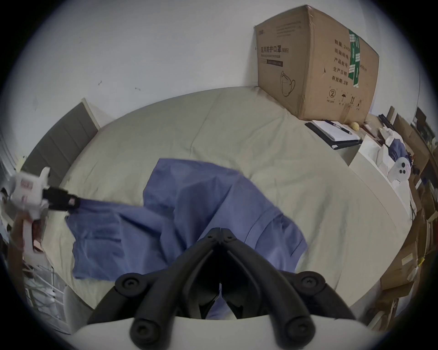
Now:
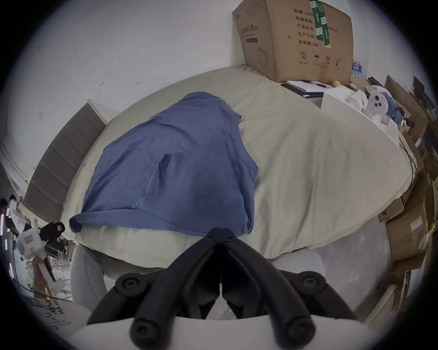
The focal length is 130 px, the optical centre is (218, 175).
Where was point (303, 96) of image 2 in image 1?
[332, 147]
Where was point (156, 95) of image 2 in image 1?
[156, 107]
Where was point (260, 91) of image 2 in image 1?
[286, 133]
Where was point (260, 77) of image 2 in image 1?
[280, 109]
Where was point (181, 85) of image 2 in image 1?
[187, 101]
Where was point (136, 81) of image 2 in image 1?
[136, 86]
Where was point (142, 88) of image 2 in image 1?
[142, 96]
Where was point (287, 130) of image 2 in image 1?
[324, 205]
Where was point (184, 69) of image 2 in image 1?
[191, 81]
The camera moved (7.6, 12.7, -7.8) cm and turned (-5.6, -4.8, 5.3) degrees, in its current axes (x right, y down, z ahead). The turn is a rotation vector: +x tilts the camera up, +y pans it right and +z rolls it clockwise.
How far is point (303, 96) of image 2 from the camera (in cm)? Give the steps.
Same point in image 1: (332, 147)
Lens distortion: too large to triangulate
Depth by eye ~ 34.2 cm
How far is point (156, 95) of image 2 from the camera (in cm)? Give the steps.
Same point in image 1: (156, 107)
Lens distortion: too large to triangulate
Depth by eye ~ 78.7 cm
